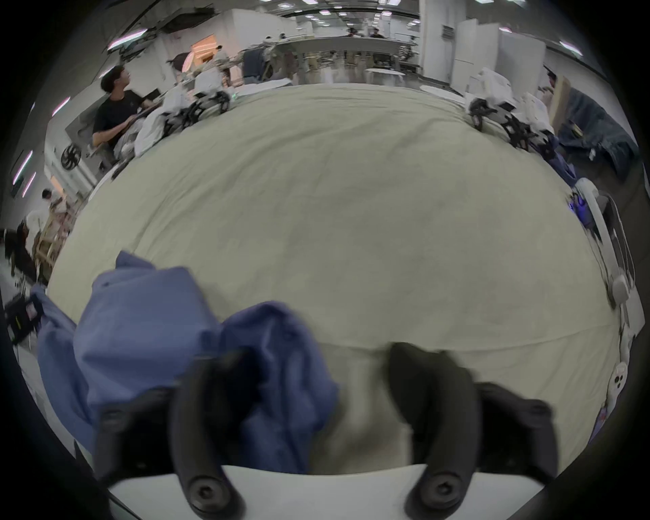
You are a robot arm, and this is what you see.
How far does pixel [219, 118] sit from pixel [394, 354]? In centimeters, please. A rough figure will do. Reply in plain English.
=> Straight line: 64 cm.
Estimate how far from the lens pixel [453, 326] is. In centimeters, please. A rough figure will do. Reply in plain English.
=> Roughly 11 cm.
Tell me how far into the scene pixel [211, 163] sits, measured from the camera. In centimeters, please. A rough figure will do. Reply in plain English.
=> Close to 24 cm.
